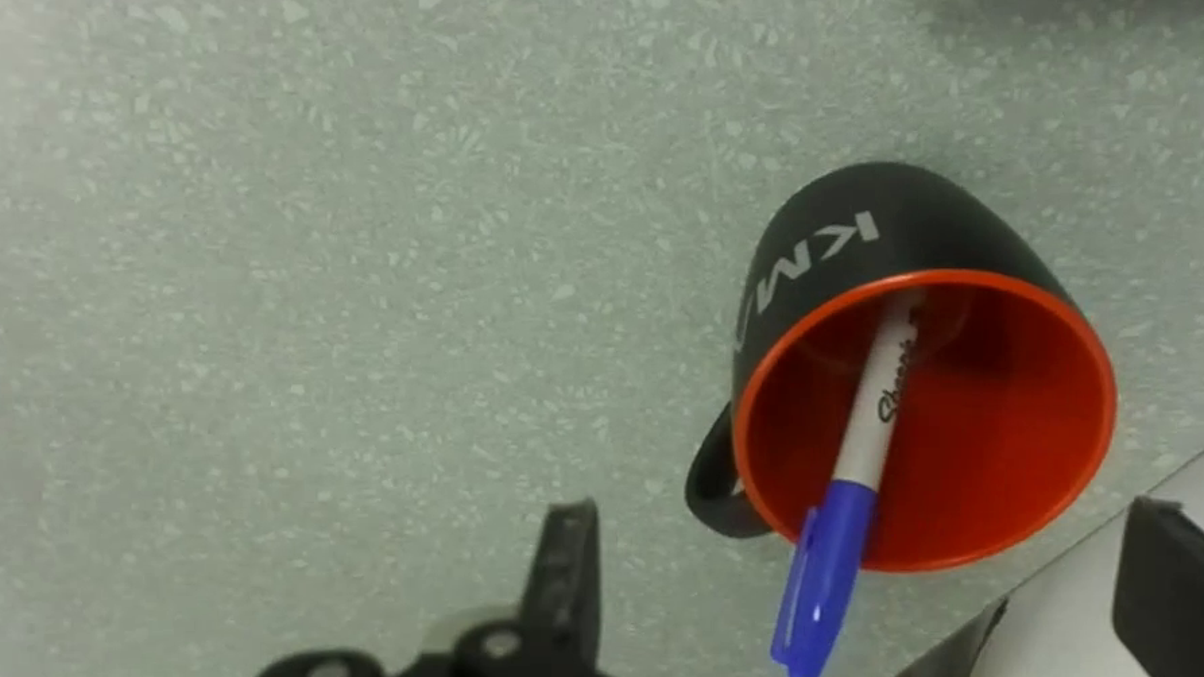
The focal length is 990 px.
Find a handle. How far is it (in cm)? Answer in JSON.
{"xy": [721, 507], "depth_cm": 27.6}
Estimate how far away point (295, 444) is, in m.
0.351
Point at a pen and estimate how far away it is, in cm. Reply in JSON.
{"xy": [836, 525], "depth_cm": 24.6}
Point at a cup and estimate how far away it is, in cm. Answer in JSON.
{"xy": [1003, 426], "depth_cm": 27.3}
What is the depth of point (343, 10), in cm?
26.3
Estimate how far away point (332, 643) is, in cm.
41.3
